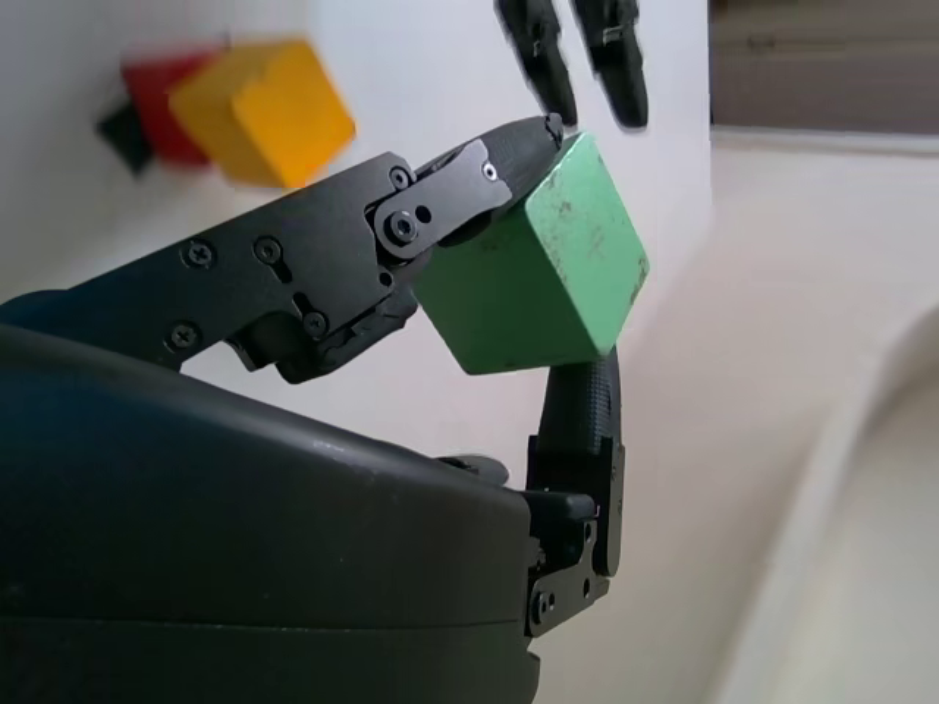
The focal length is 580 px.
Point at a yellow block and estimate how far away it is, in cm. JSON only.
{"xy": [261, 109], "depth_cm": 23.1}
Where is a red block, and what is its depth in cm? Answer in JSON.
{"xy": [151, 77], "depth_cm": 26.3}
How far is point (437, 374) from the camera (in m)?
0.509
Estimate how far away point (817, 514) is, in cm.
68.4
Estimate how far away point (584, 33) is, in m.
0.303
